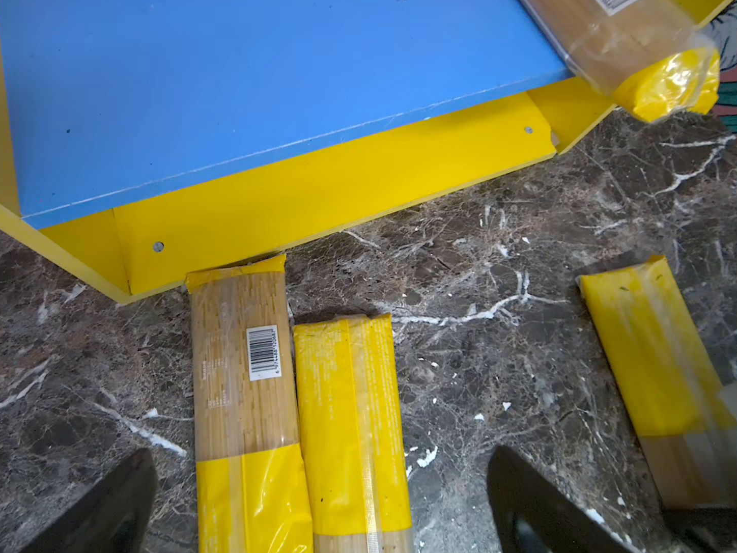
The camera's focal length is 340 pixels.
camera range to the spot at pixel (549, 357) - 13.7 inches
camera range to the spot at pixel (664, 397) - 13.2 inches
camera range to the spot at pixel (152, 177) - 6.8 inches
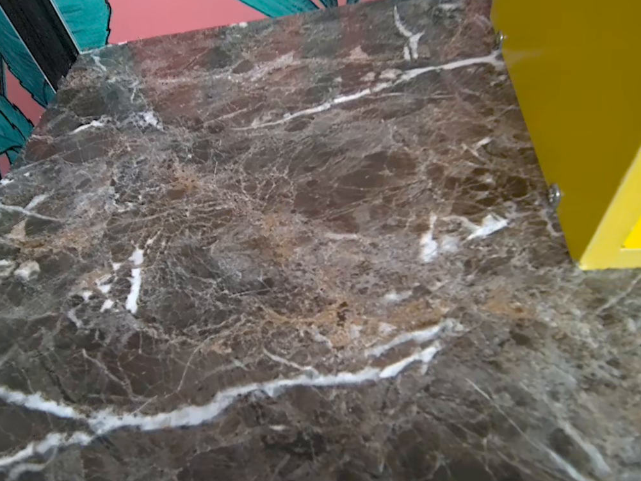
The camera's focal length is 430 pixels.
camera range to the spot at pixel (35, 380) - 7.4 inches
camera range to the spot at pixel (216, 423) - 6.6 inches
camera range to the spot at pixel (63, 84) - 13.9 inches
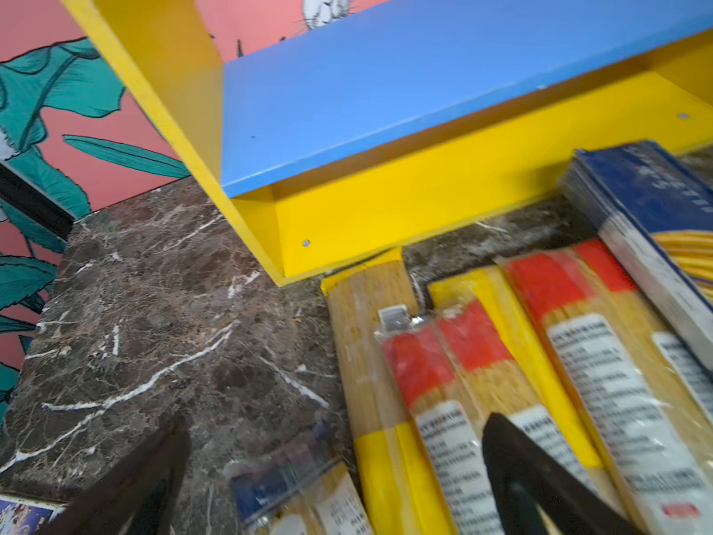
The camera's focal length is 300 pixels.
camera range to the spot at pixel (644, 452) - 6.9 inches
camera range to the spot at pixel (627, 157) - 9.3 inches
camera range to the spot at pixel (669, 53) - 14.3 inches
